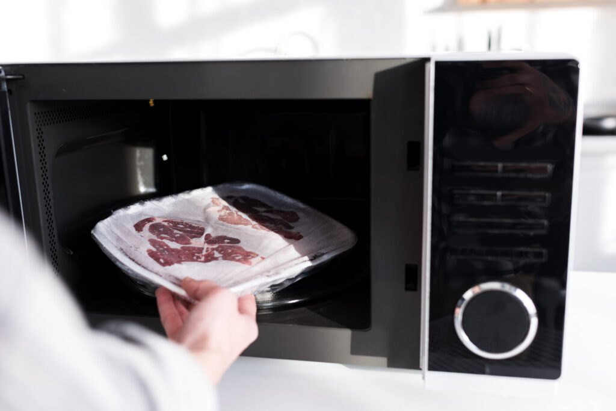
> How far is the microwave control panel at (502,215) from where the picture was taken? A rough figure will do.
The camera is 68 centimetres from the microwave control panel at (502,215).
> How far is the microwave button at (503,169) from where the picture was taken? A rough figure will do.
The camera is 67 centimetres from the microwave button at (503,169).
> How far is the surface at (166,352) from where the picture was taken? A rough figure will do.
The camera is 53 centimetres from the surface at (166,352).
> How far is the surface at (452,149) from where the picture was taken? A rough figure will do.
The camera is 68 centimetres from the surface at (452,149).
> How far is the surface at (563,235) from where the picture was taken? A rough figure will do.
The camera is 68 centimetres from the surface at (563,235).
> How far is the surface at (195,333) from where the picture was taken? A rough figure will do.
The camera is 63 centimetres from the surface at (195,333).
